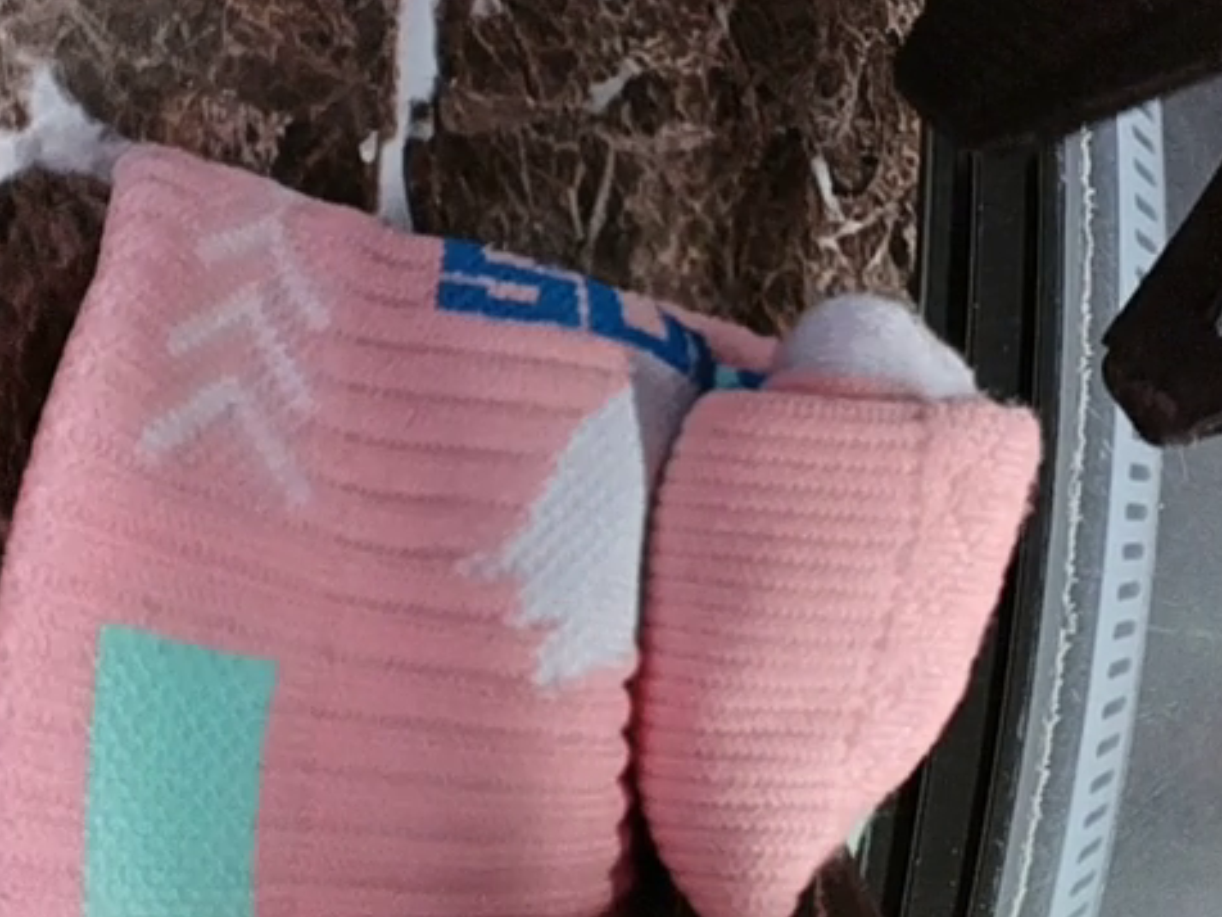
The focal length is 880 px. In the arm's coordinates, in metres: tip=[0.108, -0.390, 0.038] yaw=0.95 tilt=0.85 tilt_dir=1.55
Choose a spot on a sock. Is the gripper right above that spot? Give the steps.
Sock: pixel (840, 507)
Where the gripper would land: (610, 793)
Gap right in the picture ≈ -0.002 m
Gap up in the picture ≈ 0.042 m
Picture right, in the arm's axes = (cos(yaw), sin(yaw)) = (cos(0.95), sin(0.95)) = (0.582, 0.813)
Picture up, in the arm's axes = (-sin(yaw), cos(yaw)) = (-0.813, 0.582)
Move = gap right · picture right + gap up · picture up = -0.002 · (0.582, 0.813) + 0.042 · (-0.813, 0.582) = (-0.035, 0.023) m
Target = tip + move = (0.108, -0.390) + (-0.035, 0.023) = (0.073, -0.367) m
Distance to move = √((-0.035)² + 0.023²) = 0.042 m
Lined up (within 0.02 m)? 0.042 ≥ 0.02, so no
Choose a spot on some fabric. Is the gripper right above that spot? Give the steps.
Fabric: pixel (304, 759)
Where the gripper would land: (610, 793)
Gap right in the picture ≈ -0.047 m
Gap up in the picture ≈ 0.025 m
Picture right, in the arm's axes = (cos(yaw), sin(yaw)) = (cos(0.95), sin(0.95)) = (0.582, 0.813)
Picture up, in the arm's axes = (-sin(yaw), cos(yaw)) = (-0.813, 0.582)
Move = gap right · picture right + gap up · picture up = -0.047 · (0.582, 0.813) + 0.025 · (-0.813, 0.582) = (-0.048, -0.024) m
Target = tip + move = (0.108, -0.390) + (-0.048, -0.024) = (0.060, -0.414) m
Distance to move = √((-0.048)² + (-0.024)²) = 0.054 m
Lined up (within 0.02 m)? 0.054 ≥ 0.02, so no
